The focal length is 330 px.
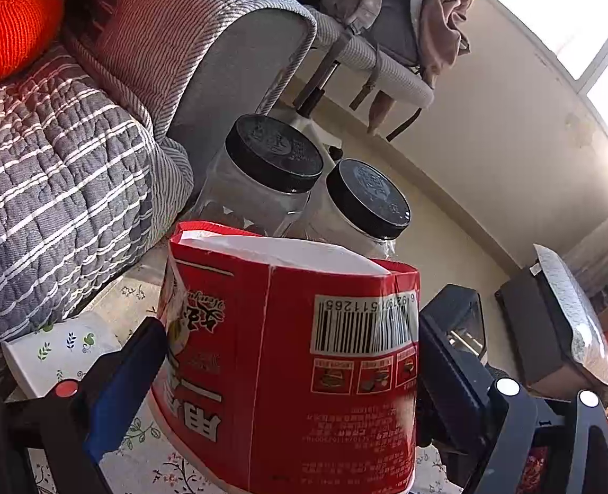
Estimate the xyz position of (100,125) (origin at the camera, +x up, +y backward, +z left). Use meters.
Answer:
(0.090, -0.197, 0.152)

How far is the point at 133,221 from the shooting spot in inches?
9.49

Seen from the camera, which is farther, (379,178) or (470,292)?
(379,178)

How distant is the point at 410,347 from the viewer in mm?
90

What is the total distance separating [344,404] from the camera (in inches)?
3.10

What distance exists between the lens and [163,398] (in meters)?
0.095

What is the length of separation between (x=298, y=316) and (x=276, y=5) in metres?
0.256

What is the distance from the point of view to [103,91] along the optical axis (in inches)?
8.15

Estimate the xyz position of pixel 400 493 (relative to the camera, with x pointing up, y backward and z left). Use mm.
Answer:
(-76, -76, -30)

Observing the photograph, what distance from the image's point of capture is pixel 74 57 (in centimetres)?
20.4

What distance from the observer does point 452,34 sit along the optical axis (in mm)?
720

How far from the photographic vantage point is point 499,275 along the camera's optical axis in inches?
64.38

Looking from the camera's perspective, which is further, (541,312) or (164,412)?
(541,312)

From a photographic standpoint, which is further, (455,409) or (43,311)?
(43,311)

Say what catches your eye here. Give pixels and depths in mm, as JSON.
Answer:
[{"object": "red noodle cup", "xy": [294, 370], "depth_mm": 80}]

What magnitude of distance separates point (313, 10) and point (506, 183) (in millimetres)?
1417

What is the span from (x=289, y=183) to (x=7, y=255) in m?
0.218

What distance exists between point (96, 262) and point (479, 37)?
1729 mm
